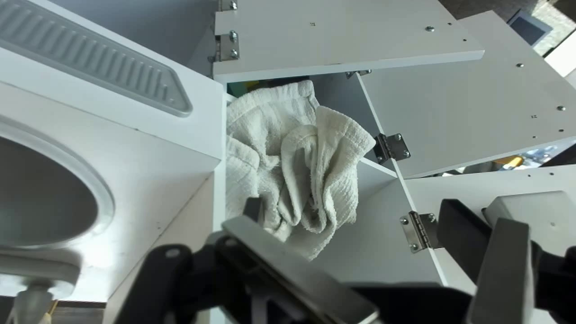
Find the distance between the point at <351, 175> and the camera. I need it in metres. 0.315
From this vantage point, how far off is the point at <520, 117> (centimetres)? 41.7
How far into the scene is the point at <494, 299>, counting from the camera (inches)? 3.1
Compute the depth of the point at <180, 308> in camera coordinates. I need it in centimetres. 8.0
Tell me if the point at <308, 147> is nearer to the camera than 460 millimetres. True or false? True.
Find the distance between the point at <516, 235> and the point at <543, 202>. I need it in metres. 0.311
